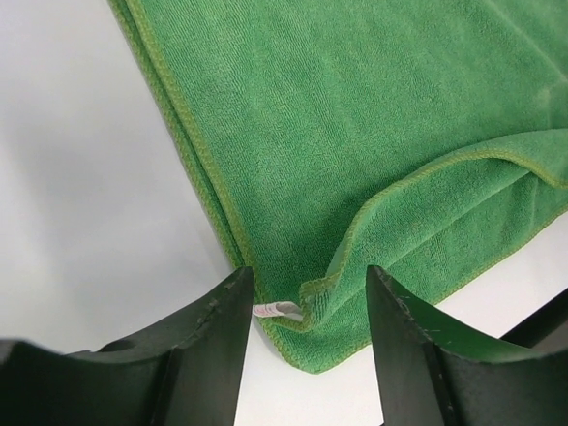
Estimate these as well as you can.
Depth-wise, along the approach, the green towel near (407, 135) lies in front of the fingers by 10.4 cm.
For the fingers to line up with the green towel, the hand should shift 5.8 cm to the right.
